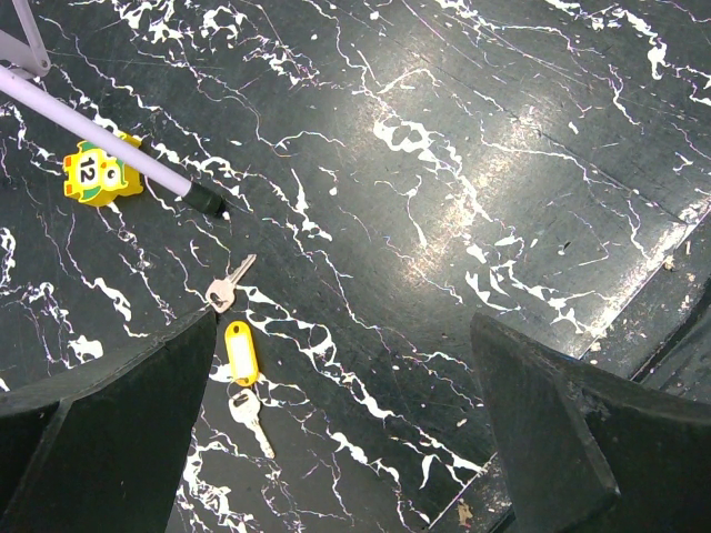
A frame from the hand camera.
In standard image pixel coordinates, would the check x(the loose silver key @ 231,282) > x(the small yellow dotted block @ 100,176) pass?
yes
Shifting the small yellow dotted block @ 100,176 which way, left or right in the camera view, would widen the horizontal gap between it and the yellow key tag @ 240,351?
left
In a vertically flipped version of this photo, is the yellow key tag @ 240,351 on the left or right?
left
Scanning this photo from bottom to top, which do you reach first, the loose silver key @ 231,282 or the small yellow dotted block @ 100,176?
the loose silver key
